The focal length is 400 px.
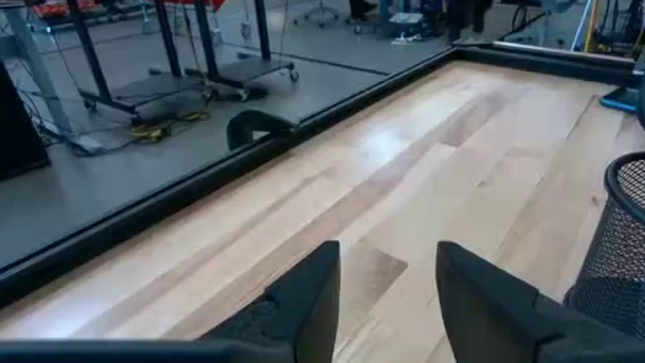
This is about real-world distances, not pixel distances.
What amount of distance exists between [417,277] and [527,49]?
55.6cm

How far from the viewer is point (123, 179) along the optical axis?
2028 millimetres

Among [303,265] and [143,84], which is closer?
[303,265]

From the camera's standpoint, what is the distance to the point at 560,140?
0.410m

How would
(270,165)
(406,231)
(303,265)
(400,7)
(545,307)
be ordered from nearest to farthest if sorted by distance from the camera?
(545,307) < (303,265) < (406,231) < (270,165) < (400,7)

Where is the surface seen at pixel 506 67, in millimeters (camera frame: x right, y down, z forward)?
(300, -186, 629)

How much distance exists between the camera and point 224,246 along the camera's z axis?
31.8 centimetres

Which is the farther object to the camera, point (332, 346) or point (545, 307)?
point (332, 346)

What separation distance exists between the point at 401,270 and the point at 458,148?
0.191 metres

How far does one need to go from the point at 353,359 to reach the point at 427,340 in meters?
0.045

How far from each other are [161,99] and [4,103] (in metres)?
0.989

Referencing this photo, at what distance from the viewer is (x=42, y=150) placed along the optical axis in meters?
2.243

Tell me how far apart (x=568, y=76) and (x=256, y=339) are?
0.688 meters

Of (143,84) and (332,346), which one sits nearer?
(332,346)

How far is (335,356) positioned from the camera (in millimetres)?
227

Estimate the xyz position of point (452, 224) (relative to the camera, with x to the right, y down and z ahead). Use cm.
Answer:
(10.4, 3.5, 31.3)

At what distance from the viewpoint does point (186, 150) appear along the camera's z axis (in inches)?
88.05

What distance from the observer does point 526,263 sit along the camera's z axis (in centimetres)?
27.0

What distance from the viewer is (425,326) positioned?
237 mm

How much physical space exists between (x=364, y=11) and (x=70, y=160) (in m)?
3.051

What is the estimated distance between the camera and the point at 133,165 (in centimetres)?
214.5

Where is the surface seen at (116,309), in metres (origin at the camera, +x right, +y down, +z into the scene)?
(-0.137, 0.086, 0.274)

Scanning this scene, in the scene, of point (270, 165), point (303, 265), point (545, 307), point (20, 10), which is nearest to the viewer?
point (545, 307)
